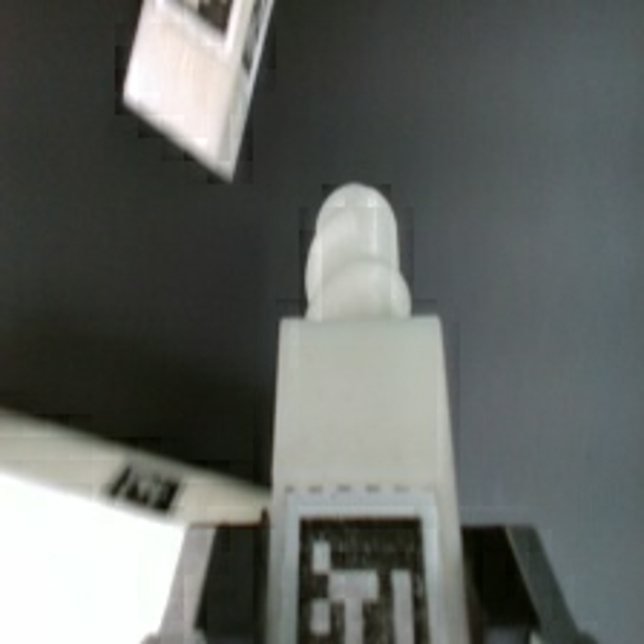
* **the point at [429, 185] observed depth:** 17.4 centimeters
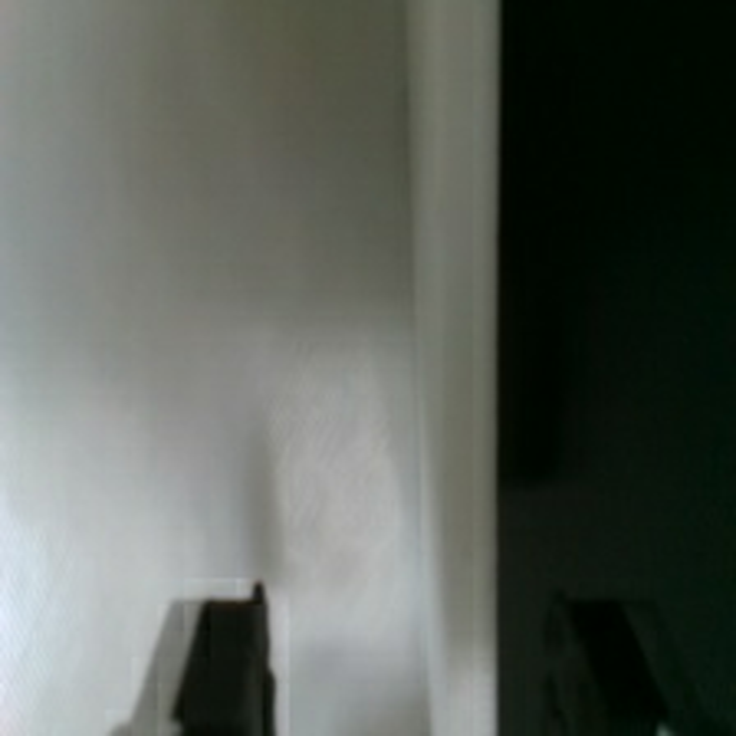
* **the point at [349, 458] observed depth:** 9.0 centimeters
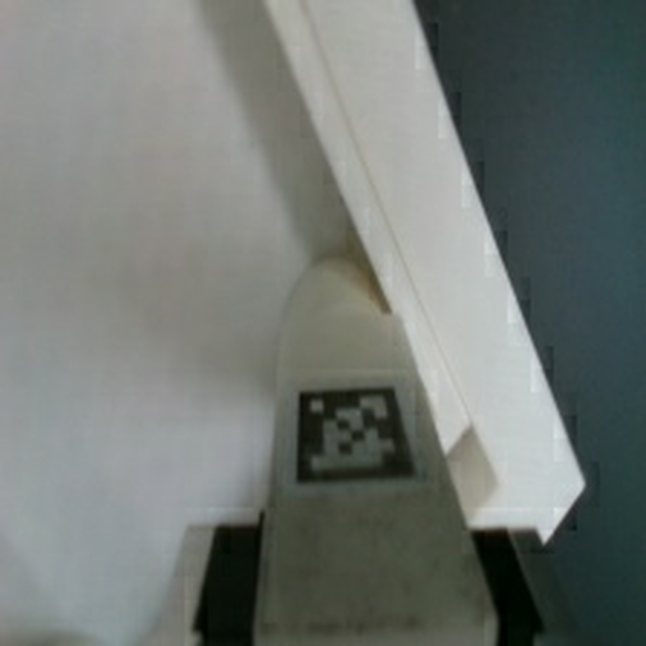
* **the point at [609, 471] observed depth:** 17.0 centimeters
